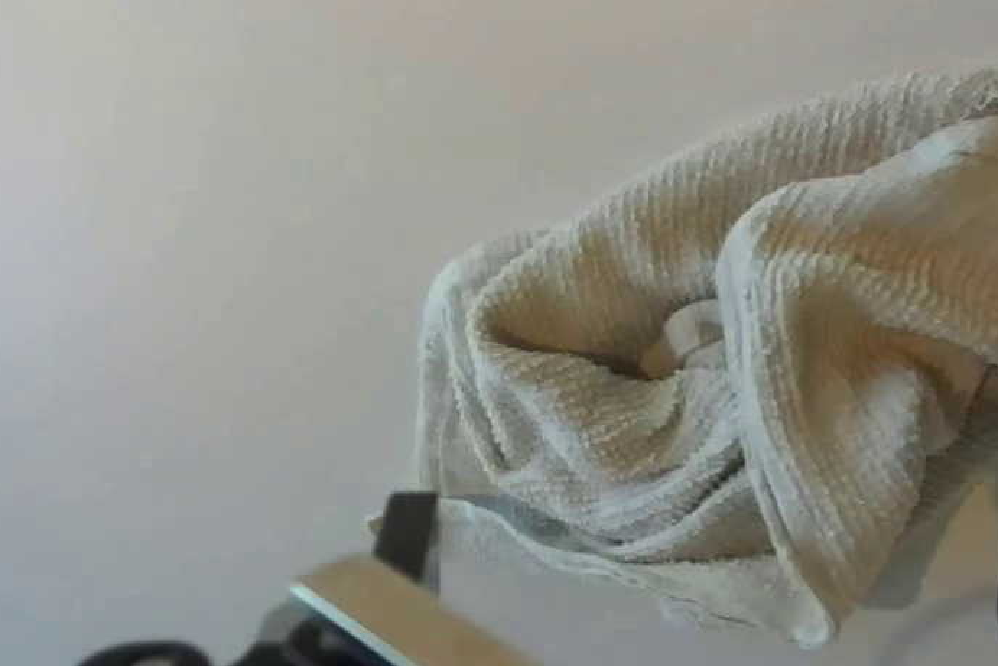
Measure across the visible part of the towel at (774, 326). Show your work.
Real size ≈ 15.3 cm
Edges: (693, 148), (883, 564)
Size in pixels = √((883 - 693)² + (564 - 148)²) = 457 px
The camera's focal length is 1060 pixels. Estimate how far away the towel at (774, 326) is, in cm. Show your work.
Depth = focal length · real size / size in pixels = 1060 · 15.3 / 457 = 35.5 cm
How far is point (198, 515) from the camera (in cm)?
56.4
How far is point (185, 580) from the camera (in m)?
0.590
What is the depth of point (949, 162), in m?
0.322
